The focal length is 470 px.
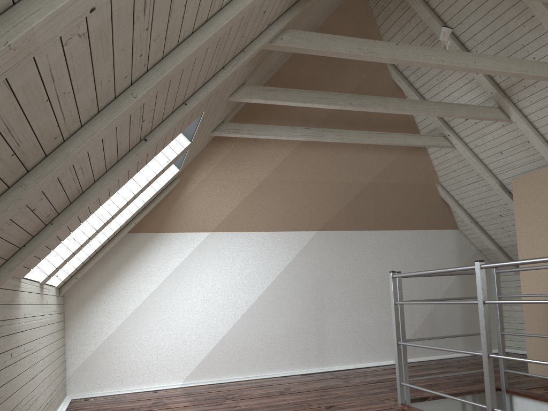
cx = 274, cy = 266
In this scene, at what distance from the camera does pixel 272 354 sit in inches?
164

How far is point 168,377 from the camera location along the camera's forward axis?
389cm

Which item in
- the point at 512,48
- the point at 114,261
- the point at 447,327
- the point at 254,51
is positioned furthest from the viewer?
the point at 447,327

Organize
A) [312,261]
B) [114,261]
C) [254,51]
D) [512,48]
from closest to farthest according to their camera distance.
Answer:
[254,51] → [512,48] → [114,261] → [312,261]

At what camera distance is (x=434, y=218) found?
15.4 ft

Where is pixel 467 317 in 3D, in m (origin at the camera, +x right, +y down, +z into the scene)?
(1.99, 0.52, 4.83)

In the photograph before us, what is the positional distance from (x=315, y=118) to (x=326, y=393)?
2.15 metres

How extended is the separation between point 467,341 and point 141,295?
3253 millimetres

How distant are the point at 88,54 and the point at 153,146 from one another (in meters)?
1.00

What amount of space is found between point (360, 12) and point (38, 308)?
117 inches

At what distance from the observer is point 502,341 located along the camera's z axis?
10.4 ft

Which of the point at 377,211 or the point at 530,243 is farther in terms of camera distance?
the point at 377,211

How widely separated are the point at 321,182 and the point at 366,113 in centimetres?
68

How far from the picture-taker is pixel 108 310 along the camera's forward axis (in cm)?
379

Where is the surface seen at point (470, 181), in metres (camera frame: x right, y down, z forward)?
(1.75, -0.76, 4.20)

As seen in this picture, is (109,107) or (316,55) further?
(316,55)

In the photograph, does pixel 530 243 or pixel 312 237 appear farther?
pixel 312 237

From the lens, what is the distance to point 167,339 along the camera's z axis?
3912mm

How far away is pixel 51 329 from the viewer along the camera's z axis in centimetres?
299

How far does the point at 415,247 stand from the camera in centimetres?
471

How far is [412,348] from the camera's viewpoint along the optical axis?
4.61 meters

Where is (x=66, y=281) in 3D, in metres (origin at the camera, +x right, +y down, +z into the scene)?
(-1.52, 0.11, 3.45)

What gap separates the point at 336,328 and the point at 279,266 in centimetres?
80
